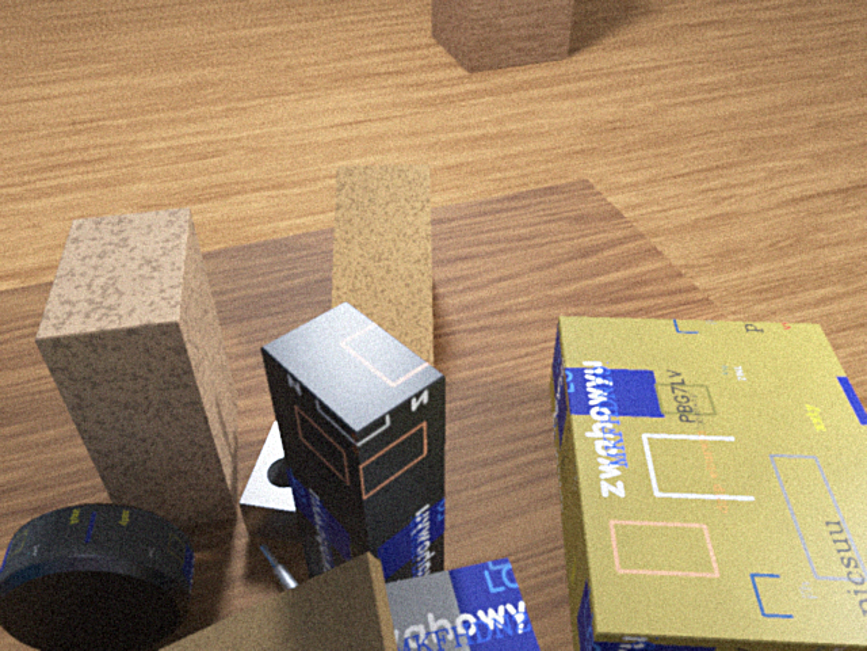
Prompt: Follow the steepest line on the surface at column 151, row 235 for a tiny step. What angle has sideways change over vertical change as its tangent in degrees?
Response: 90 deg

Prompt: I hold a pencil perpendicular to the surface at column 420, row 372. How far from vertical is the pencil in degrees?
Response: 0 deg

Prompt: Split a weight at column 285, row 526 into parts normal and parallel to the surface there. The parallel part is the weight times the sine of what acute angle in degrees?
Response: 90 deg

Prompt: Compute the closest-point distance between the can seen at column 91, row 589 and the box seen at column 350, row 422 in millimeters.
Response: 53 mm

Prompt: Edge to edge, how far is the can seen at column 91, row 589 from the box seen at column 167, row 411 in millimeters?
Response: 38 mm

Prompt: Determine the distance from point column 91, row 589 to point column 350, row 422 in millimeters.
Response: 162 mm

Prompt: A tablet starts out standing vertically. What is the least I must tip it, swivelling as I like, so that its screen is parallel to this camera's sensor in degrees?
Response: 41 deg

